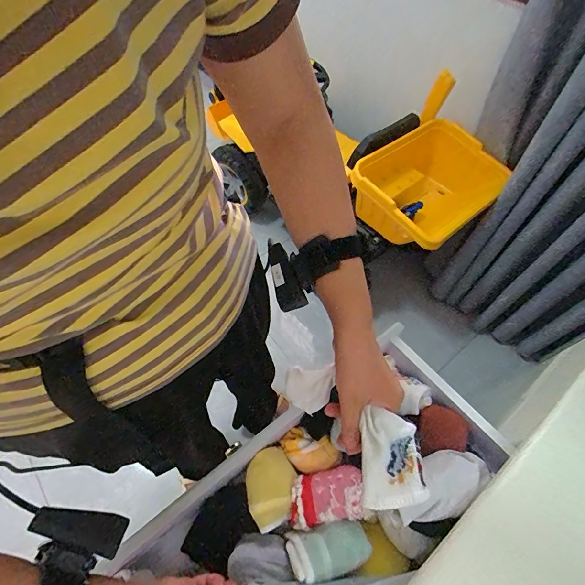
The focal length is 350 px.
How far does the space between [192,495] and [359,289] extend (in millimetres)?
362

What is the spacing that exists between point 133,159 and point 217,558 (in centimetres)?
46.0

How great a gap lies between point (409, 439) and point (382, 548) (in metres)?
0.18

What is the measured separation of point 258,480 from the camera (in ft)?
1.37

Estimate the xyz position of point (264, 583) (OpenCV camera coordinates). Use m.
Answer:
(-0.029, 0.302, 0.360)

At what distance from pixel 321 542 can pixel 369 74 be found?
1.45 metres

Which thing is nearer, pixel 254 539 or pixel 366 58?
pixel 254 539

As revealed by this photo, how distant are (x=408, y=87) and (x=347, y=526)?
4.248ft

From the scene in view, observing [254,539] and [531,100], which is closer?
[254,539]

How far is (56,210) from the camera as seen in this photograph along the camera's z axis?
0.17 meters

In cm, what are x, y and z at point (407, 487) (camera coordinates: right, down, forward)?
(10.3, 17.4, 30.9)

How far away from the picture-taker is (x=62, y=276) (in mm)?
198

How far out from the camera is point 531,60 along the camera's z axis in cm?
77.1

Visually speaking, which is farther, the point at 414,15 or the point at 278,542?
the point at 414,15

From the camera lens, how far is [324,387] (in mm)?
380

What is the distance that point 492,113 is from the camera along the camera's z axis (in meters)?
0.93

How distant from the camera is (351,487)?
1.329ft

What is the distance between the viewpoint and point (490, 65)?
954 millimetres

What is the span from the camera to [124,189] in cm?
18.5

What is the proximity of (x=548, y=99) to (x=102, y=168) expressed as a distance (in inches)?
36.18

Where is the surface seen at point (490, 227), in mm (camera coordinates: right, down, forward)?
(599, -196, 1049)

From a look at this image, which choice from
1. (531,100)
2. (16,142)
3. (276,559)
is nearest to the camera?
(16,142)

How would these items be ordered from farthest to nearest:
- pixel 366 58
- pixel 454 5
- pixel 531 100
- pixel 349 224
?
pixel 366 58 > pixel 454 5 > pixel 531 100 > pixel 349 224
